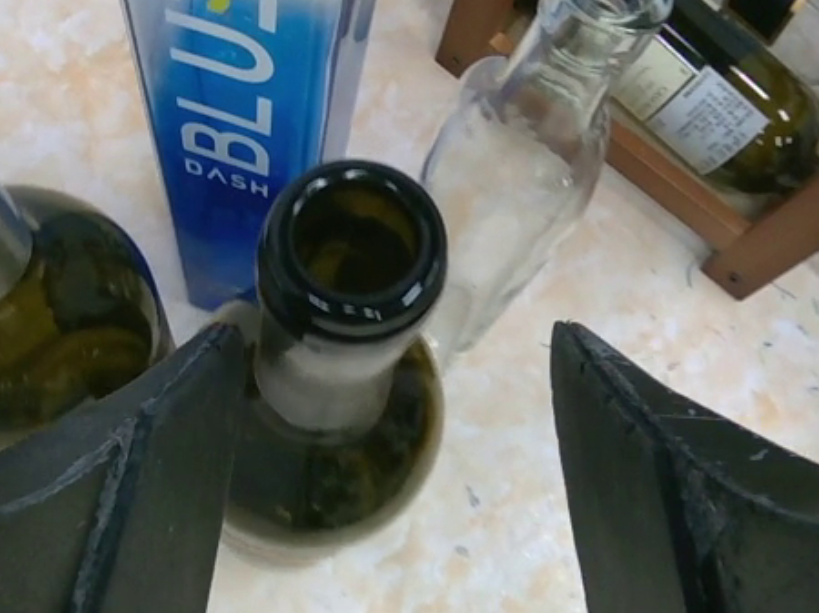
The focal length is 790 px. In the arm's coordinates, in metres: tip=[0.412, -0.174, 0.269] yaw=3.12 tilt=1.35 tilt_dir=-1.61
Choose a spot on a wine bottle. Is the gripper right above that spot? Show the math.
Wine bottle: at (341, 410)
Where the gripper would land: (395, 344)
Gap right in the image ≈ -0.010 m
Gap up in the image ≈ -0.009 m
Image right, in the arm's axes = (cos(yaw), sin(yaw)) = (cos(3.12), sin(3.12)) = (-1.000, 0.022)
Image up, in the arm's axes = (-sin(yaw), cos(yaw)) = (-0.022, -1.000)
Move = gap right * image right + gap up * image up = -0.010 * (-1.000, 0.022) + (-0.009) * (-0.022, -1.000) = (0.010, 0.009) m
Target = tip + move = (0.412, -0.174) + (0.010, 0.009) = (0.422, -0.165) m
Distance to move = sqrt(0.010^2 + 0.009^2) = 0.013 m
Lined up (within 0.02 m)? 0.013 < 0.02, so yes
